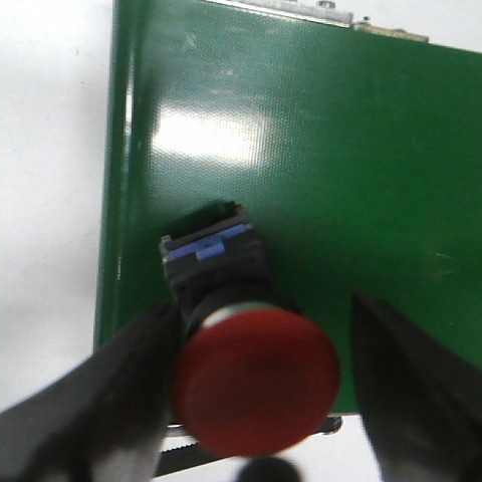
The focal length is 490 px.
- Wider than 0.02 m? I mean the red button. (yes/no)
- Yes
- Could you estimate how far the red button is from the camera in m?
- 0.102 m
